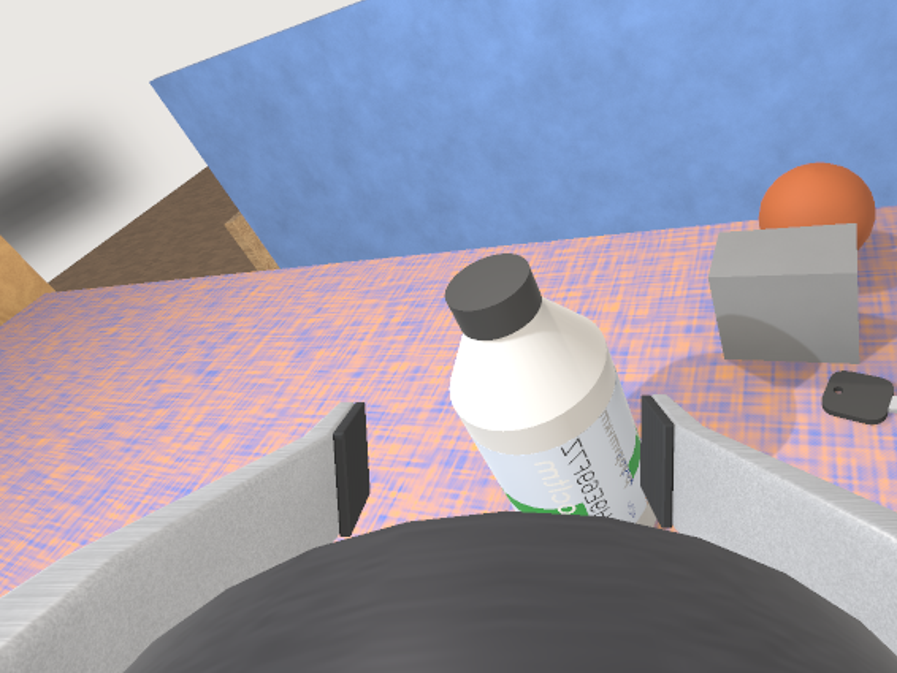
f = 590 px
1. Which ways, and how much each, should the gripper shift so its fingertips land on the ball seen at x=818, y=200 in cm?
In gripper coordinates, the offset from the fingertips to the ball seen at x=818, y=200 is 16.0 cm to the right, 6.0 cm up and 16.5 cm forward.
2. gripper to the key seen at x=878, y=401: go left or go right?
In the photo, the key seen at x=878, y=401 is found to the right of the gripper.
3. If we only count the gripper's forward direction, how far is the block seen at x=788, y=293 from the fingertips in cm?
Moving straight along its axis, the tool tip reaches the level of the block seen at x=788, y=293 after 12.5 cm.
